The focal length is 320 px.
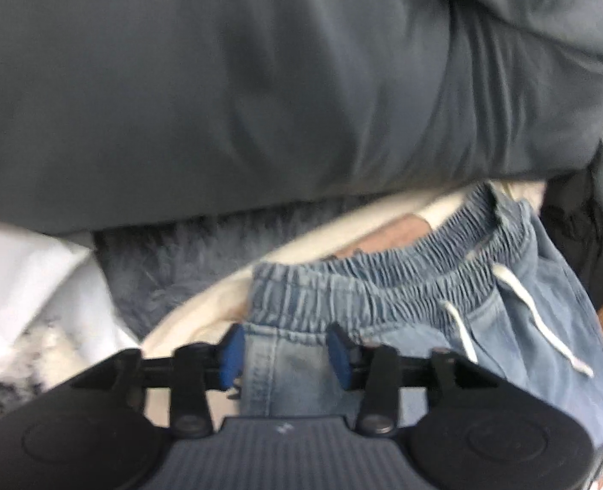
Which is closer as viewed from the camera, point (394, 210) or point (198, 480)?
point (198, 480)

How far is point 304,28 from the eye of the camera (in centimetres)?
10.6

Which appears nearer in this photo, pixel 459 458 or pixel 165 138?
pixel 459 458

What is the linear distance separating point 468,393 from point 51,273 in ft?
0.65

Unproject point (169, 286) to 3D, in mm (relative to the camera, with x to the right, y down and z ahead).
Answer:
(-88, 28, 198)

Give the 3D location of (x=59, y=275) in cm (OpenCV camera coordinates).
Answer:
(-13.8, 1.7, 14.3)

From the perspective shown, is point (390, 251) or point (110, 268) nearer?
point (110, 268)

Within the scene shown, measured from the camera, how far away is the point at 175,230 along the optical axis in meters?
0.21

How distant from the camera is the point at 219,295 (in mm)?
185

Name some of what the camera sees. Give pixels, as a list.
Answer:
- dark grey duvet [245,83]

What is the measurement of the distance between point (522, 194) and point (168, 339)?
347mm

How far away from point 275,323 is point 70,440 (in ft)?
0.42

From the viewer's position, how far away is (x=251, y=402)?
151 mm

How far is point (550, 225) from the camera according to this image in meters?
0.36

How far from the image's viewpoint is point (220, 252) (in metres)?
0.22

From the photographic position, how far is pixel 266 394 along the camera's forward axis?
152mm

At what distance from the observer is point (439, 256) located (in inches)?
9.22

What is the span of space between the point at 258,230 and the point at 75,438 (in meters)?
0.20
